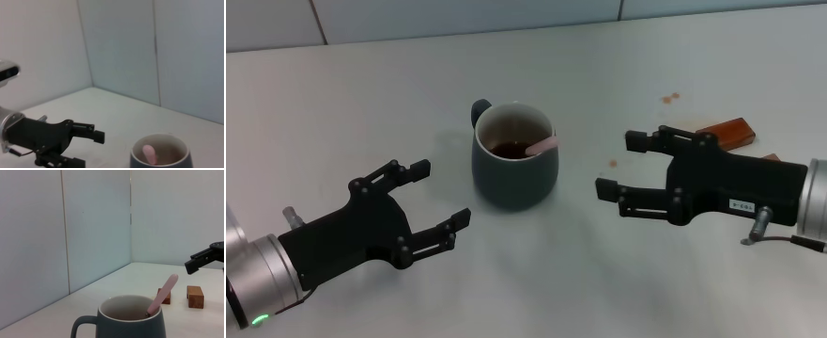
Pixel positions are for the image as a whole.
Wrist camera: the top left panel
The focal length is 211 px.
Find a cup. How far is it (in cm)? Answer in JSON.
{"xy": [162, 156], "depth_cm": 32.0}
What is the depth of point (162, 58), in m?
0.568
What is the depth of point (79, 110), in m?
0.687
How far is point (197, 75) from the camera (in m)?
0.501
